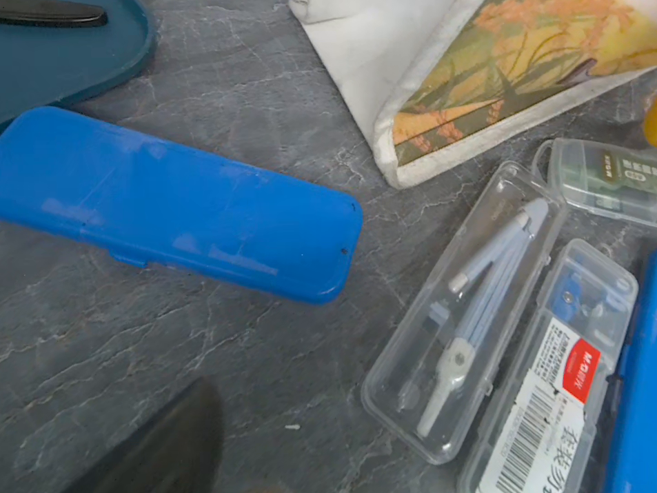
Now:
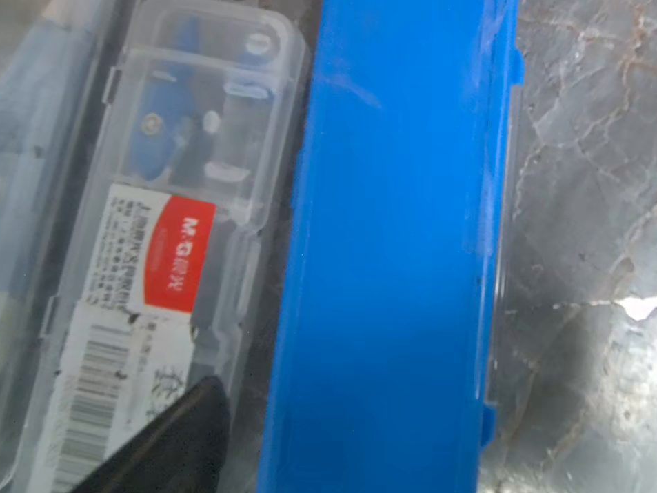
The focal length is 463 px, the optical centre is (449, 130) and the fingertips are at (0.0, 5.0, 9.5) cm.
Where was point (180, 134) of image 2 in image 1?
[584, 308]
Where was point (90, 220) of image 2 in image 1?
[537, 328]
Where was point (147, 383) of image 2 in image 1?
[559, 432]
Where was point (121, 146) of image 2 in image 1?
[553, 298]
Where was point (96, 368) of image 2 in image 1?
[534, 410]
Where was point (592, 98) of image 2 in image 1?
out of view
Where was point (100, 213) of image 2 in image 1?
[545, 328]
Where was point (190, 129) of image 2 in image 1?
[587, 308]
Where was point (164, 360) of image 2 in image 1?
[568, 423]
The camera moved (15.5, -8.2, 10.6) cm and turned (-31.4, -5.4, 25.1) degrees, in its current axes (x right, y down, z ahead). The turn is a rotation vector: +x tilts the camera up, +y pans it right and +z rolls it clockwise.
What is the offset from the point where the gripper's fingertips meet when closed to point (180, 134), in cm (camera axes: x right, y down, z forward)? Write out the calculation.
Same point in image 1: (584, 308)
Lens distortion: small
Without the rotation = (584, 308) rotated by (31.4, 5.4, -25.1) degrees = (638, -31)
Disparity in x = 638 - 180 = 458 px
Pixels from centre = 638 - 449 = 189 px
Depth = (focal length * move right - pixels from centre * move ahead) / disparity = (463 * 15.5 - 189 * 10.6) / 458 = (7176.5 - 2003.4) / 458 = 5173.1 / 458 = 11.3 cm
Right of the camera = (x - centre x) * depth / focal length = (180 - 449) * 11.3 / 463 = -6.6 cm
Down from the camera = (y - centre y) * depth / focal length = (134 - 130) * 11.3 / 463 = 0.1 cm
From the fingertips = (right, down, depth) - fingertips = (-6.6, 0.1, 11.3) - (0.0, 5.0, 9.5) = (-6.6, -4.9, 1.8) cm
Between the fingers? no
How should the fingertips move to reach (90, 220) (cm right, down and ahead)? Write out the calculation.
Same point in image 1: (537, 328)
Lens distortion: small
Without the rotation = (537, 328) rotated by (31.4, 5.4, -25.1) degrees = (597, 8)
Disparity in x = 597 - 90 = 507 px
Pixels from centre = 597 - 449 = 148 px
Depth = (focal length * move right - pixels from centre * move ahead) / disparity = (463 * 15.5 - 148 * 10.6) / 507 = (7176.5 - 1568.8) / 507 = 5607.7 / 507 = 11.1 cm
Right of the camera ~ -8.6 cm
Down from the camera ~ 2.0 cm
From the fingertips = (right, down, depth) - fingertips = (-8.6, 2.0, 11.1) - (0.0, 5.0, 9.5) = (-8.6, -3.0, 1.6) cm
Between the fingers? no
